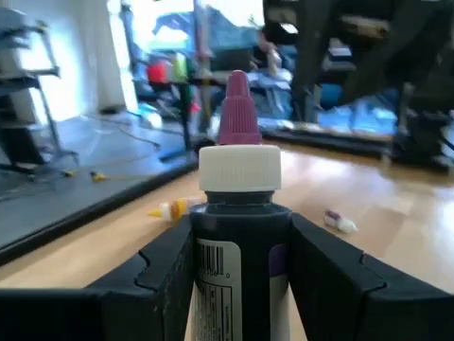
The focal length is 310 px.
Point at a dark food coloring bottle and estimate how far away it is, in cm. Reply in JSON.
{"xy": [240, 223], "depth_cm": 9.0}
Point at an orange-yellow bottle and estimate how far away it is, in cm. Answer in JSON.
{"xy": [173, 209], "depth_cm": 46.9}
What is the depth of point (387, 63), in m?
0.201
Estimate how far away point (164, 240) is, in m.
0.082
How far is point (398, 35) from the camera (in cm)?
19.2
